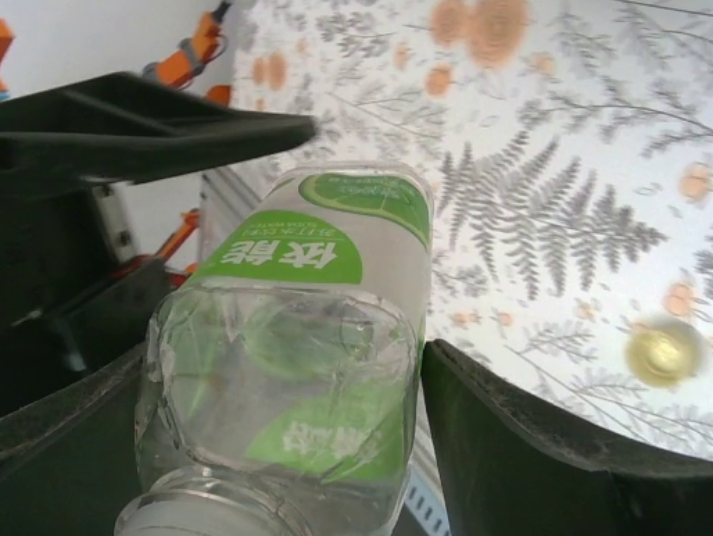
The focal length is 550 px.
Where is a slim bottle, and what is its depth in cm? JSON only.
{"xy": [278, 403], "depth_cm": 10.6}
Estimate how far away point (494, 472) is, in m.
0.089
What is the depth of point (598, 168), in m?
0.299
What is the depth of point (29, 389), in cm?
17.8
